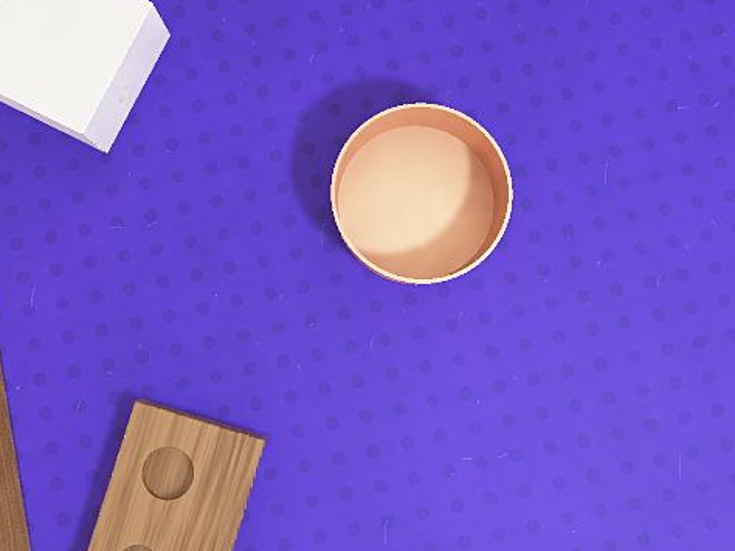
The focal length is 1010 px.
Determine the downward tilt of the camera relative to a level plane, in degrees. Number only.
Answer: 86
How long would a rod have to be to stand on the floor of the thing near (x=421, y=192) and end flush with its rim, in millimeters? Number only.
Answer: 38
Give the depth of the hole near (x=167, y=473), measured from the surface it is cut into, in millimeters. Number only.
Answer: 6
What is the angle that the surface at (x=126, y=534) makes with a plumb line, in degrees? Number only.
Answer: 90
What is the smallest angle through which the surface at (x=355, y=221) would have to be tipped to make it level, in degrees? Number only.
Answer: 0
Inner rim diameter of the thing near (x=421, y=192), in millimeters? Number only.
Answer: 83
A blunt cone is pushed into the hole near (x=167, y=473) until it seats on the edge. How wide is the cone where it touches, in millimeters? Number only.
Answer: 25
